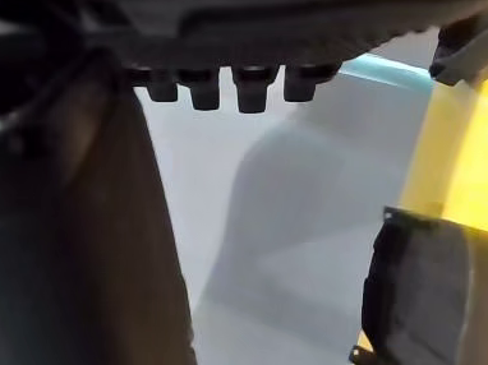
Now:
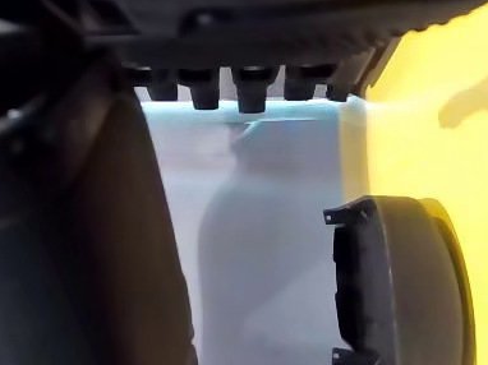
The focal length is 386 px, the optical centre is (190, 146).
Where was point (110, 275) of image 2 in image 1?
on the gripper
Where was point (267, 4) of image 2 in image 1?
on the gripper
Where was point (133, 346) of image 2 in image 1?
on the gripper
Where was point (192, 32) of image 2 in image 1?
on the gripper
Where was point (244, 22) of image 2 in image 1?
on the gripper
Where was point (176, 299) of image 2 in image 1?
on the gripper
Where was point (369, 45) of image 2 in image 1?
on the gripper
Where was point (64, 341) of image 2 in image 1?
on the gripper
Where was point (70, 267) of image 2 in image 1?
on the gripper
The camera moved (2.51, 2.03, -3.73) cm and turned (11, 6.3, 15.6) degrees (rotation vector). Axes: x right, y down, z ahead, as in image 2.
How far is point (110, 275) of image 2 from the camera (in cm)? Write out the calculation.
Match in image 1: it moves with the camera, so can't triangulate
Estimated depth ≈ 6.1 cm
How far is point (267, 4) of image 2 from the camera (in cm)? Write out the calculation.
Match in image 1: it moves with the camera, so can't triangulate
Estimated depth ≈ 5.7 cm
